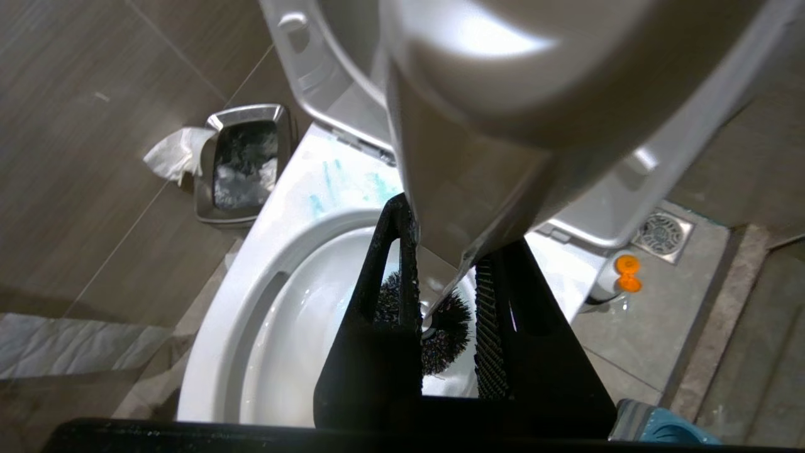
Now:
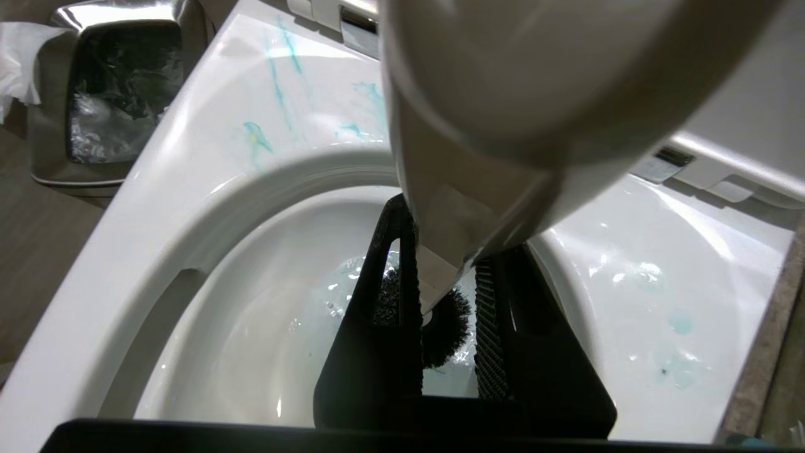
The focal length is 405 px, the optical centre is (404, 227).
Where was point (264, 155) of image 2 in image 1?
[319, 213]
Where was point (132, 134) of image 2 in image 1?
[246, 188]
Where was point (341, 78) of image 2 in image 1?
[359, 171]
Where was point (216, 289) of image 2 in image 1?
[294, 283]
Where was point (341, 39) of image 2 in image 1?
[360, 149]
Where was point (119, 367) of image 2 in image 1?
[248, 318]
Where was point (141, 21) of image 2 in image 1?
[255, 121]
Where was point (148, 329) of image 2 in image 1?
[261, 301]
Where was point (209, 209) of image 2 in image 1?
[292, 240]
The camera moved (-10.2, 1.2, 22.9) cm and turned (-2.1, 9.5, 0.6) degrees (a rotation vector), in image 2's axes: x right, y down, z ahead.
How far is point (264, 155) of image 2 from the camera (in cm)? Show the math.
Same point in image 1: (319, 213)
Lens distortion: small
Without the rotation = (319, 213) rotated by (2.1, -9.5, -0.6) degrees = (245, 198)
Shift in y = 198 − 155 = 43 px
Pixels from centre = 198 − 227 = -29 px
Depth = (focal length × move down − pixels from centre × move ahead) ÷ shift = (405 × 1.2 − (-29) × 22.9) ÷ 43 = (486 − (-664.1)) ÷ 43 = 1150.1 ÷ 43 = 26.7 cm
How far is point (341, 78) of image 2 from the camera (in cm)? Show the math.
Same point in image 1: (359, 171)
Lens distortion: small
Without the rotation = (359, 171) rotated by (2.1, -9.5, -0.6) degrees = (288, 154)
Shift in y = 154 − 78 = 76 px
Pixels from centre = 154 − 227 = -73 px
Depth = (focal length × move down − pixels from centre × move ahead) ÷ shift = (405 × 1.2 − (-73) × 22.9) ÷ 76 = (486 − (-1671.7)) ÷ 76 = 2157.7 ÷ 76 = 28.4 cm
